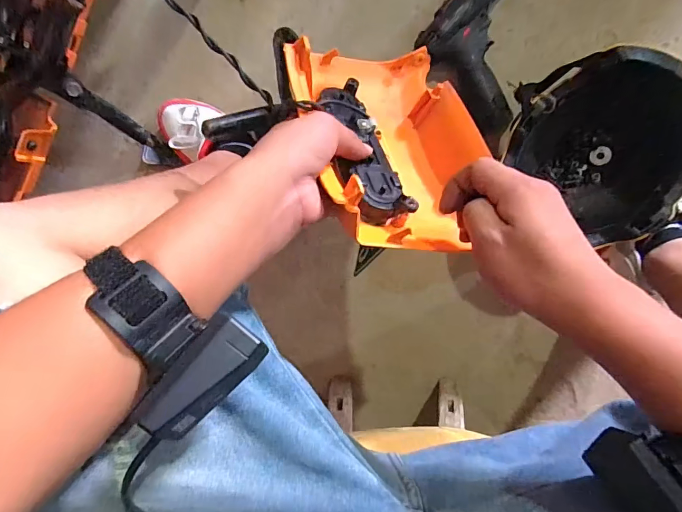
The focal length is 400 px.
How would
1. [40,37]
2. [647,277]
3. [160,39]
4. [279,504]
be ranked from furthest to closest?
[160,39]
[647,277]
[40,37]
[279,504]

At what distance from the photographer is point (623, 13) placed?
2.021ft

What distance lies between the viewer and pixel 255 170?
0.255m

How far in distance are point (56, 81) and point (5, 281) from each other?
40.7 centimetres

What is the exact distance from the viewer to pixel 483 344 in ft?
2.228

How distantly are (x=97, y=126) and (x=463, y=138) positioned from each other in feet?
1.925

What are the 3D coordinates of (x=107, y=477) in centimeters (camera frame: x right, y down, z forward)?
(-14.0, 13.3, 24.2)

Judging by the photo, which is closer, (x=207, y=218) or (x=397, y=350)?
(x=207, y=218)

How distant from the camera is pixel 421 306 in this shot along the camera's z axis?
69.6cm

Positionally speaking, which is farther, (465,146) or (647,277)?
(647,277)

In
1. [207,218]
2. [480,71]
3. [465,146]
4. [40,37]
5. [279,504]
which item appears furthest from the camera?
[480,71]

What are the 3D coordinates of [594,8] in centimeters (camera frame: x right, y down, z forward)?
(38.6, -37.8, 61.7)

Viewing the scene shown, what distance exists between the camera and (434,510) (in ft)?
0.973

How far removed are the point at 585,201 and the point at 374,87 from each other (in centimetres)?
37.6

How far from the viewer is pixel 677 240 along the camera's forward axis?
1.656 ft

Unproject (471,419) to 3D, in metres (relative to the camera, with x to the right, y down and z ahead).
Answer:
(0.223, 0.280, 0.690)

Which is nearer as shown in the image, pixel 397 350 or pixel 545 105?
pixel 545 105

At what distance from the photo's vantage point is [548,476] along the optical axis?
296 mm

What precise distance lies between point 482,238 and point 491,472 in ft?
0.639

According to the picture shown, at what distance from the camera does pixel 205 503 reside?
26.1 centimetres

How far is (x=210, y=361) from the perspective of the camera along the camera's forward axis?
0.715 feet

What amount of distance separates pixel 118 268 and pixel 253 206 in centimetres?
8.4

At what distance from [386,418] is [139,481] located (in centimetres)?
52.4
